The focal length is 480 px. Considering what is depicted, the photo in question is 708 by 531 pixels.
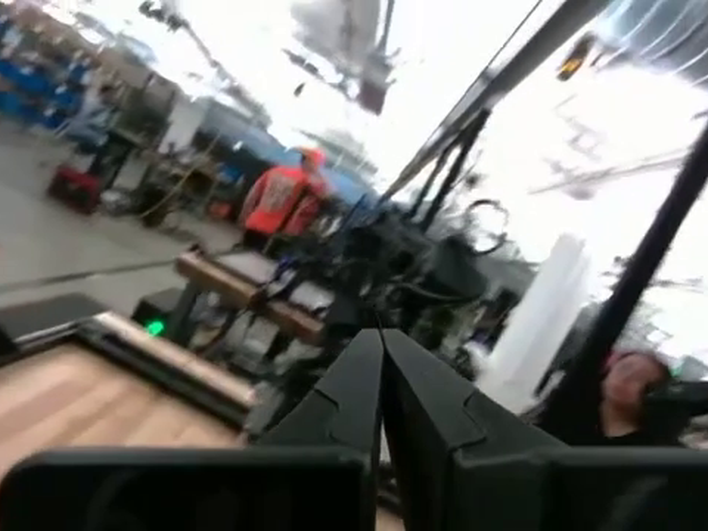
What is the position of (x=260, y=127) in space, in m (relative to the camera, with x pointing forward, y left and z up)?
(5.683, 1.123, 1.646)

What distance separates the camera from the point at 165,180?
18.846ft

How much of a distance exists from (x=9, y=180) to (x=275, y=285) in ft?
15.08

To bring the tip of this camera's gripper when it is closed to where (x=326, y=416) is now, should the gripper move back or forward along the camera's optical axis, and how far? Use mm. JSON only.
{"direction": "back", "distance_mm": 44}

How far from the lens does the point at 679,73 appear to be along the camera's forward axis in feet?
8.01

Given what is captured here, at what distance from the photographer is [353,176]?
225.71 inches

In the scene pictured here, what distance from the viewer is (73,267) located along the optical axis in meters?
3.56

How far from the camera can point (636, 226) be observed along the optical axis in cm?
492.4

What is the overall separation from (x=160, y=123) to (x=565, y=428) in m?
5.89

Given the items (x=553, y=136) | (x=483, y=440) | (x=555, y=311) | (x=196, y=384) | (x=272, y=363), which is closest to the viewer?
(x=483, y=440)

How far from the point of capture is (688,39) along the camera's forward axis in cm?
223.9

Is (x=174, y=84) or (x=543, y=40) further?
(x=174, y=84)

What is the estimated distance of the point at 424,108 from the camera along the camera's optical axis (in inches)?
205.80

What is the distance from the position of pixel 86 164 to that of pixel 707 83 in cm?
585.7

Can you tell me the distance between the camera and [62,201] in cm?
514.8

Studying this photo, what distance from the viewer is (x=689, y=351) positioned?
4808mm

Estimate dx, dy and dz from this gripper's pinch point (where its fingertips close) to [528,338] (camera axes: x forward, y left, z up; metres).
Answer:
(4.954, -1.828, -0.750)

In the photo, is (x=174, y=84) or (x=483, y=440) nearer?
(x=483, y=440)

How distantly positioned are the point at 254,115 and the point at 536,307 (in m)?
3.85

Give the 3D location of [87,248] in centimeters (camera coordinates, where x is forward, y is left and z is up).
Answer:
(415.8, 236.8, 15.1)

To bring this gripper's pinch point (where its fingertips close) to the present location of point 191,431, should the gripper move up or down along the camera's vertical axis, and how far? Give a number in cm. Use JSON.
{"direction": "down", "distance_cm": 22.2}

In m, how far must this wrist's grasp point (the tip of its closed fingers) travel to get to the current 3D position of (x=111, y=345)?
0.78

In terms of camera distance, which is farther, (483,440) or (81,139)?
(81,139)

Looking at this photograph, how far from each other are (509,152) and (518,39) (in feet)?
8.62

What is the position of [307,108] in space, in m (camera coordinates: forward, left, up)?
(5.606, 0.551, 1.843)

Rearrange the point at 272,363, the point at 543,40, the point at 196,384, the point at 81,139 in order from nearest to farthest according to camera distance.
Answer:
the point at 196,384 < the point at 543,40 < the point at 272,363 < the point at 81,139

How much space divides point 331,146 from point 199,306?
3909 millimetres
